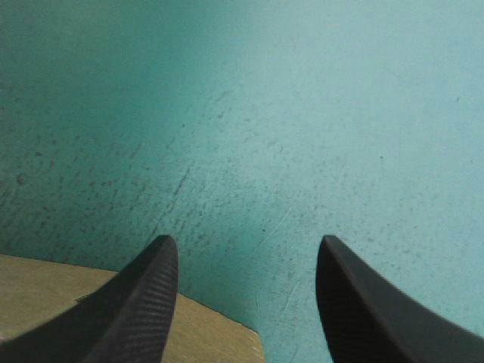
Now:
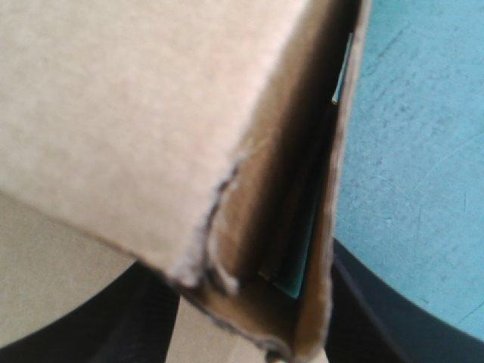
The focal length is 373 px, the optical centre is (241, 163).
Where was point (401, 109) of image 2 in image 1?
[199, 237]
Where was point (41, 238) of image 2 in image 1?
out of view
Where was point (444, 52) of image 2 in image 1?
[222, 181]
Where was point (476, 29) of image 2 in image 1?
[243, 156]
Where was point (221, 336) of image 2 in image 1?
out of view
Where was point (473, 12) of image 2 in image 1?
[238, 142]
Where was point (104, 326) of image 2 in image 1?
on the gripper
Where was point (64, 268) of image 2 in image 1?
out of view
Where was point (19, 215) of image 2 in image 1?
out of view
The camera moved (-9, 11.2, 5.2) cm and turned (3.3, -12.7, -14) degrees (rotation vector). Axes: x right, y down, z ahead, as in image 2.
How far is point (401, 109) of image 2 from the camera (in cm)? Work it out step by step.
In image 1: (199, 237)
Lens distortion: small
Corrected for the turn = (199, 237) rotated by (-3.3, 12.7, 14) degrees = (262, 257)
Disparity in y = 257 - 109 = 148 px
Pixels from centre = 257 - 163 = 94 px
Depth = (focal length * move down - pixels from centre * move ahead) / disparity = (373 * 11.2 - 94 * 5.2) / 148 = (4177.6 - 488.8) / 148 = 3688.8 / 148 = 24.9 cm
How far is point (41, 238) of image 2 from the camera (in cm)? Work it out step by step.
In image 1: out of view, so can't triangulate
Depth: about 26.6 cm
